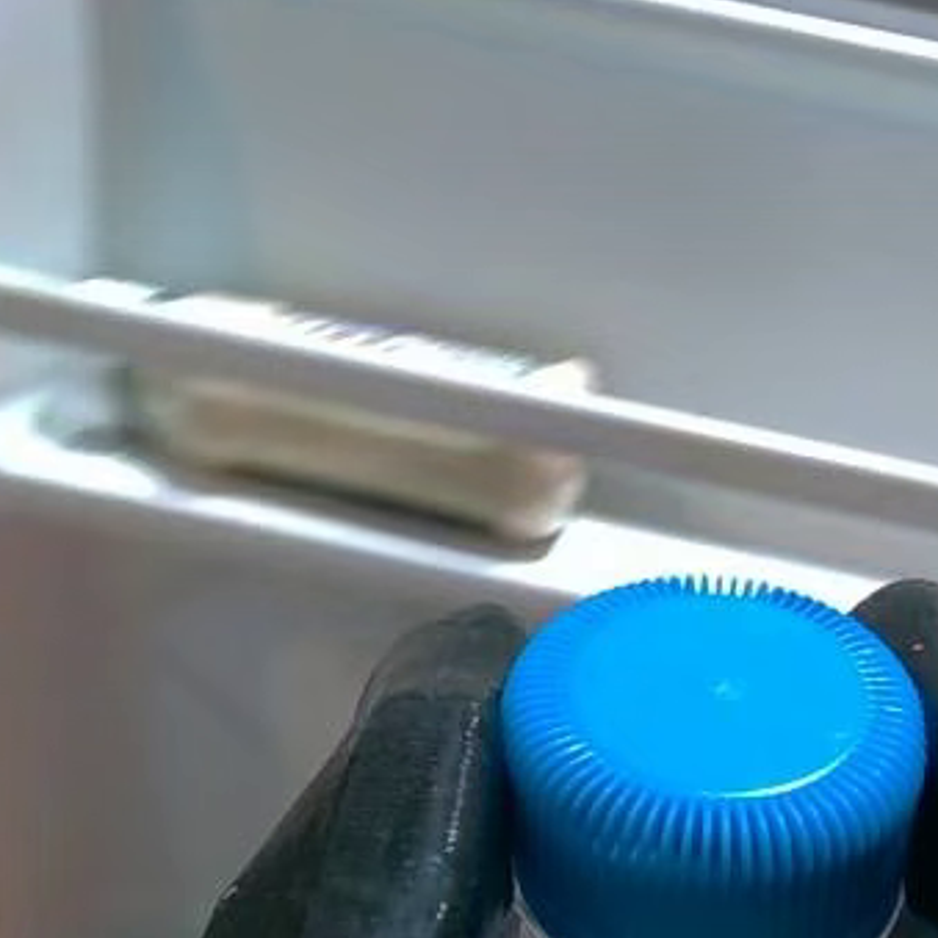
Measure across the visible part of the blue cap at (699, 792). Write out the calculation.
Actual size ≈ 2.6 cm
Opposite edges: (516, 792), (917, 792)
Size in pixels = 917 − 516 = 401 px
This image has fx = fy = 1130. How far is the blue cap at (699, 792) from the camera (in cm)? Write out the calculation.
Distance = focal length × actual size ÷ size in pixels = 1130 × 2.6 ÷ 401 = 7.3 cm
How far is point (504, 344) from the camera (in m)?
0.285
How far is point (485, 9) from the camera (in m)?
0.251
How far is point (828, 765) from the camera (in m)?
0.071
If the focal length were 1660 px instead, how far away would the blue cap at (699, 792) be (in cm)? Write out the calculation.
Distance = focal length × actual size ÷ size in pixels = 1660 × 2.6 ÷ 401 = 10.8 cm
